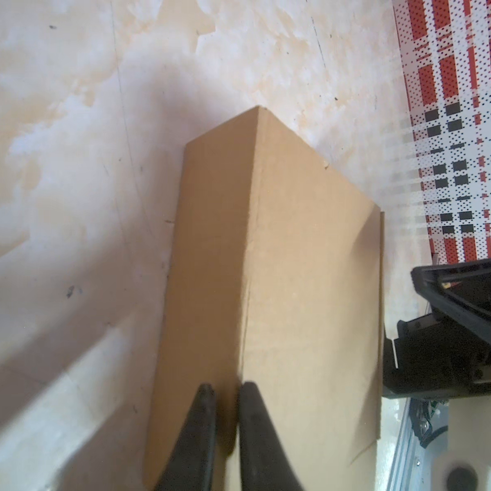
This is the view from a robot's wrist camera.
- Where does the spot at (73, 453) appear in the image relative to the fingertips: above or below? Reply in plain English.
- In the image, the spot at (73, 453) is below the fingertips.
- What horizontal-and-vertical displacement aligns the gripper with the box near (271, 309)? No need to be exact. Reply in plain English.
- Adjust 2 cm to the right and 1 cm up.
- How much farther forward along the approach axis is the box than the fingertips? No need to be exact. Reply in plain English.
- Close to 3 cm.
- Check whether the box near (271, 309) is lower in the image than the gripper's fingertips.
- No.
